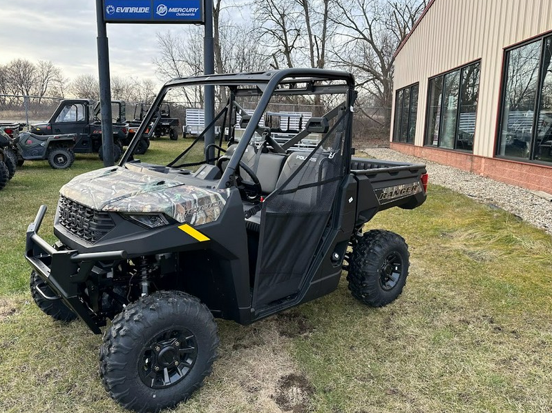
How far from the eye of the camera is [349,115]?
10.5 ft

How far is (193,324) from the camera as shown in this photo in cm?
248

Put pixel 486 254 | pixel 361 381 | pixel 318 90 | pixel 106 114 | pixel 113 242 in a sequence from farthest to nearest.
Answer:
pixel 106 114 → pixel 486 254 → pixel 318 90 → pixel 361 381 → pixel 113 242

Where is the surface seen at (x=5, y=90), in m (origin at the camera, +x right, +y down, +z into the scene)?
(-20.56, -8.83, 33.45)

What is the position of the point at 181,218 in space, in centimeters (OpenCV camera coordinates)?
(-50, 7, 235)

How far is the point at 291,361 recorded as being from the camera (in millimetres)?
2997

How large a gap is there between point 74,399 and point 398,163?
326 centimetres

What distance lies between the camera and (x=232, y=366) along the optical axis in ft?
9.55

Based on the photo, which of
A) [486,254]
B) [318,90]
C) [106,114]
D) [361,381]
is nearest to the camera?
[361,381]

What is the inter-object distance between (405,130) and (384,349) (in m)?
15.2

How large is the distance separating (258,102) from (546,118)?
6.84 meters

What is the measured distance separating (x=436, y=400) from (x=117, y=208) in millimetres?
2112

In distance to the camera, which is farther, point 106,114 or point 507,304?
point 106,114

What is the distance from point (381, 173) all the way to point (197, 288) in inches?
70.8

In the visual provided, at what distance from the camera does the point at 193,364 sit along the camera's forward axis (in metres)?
2.54

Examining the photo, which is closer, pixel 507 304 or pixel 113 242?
pixel 113 242

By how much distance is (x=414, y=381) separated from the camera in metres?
2.80

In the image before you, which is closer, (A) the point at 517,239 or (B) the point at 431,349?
(B) the point at 431,349

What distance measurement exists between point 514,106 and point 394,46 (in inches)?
886

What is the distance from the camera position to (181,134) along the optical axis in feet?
15.4

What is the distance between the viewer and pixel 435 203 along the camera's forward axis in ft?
25.2

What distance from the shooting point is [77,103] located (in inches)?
499

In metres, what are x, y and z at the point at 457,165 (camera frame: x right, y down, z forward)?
(4.55, -1.03, 11.23)
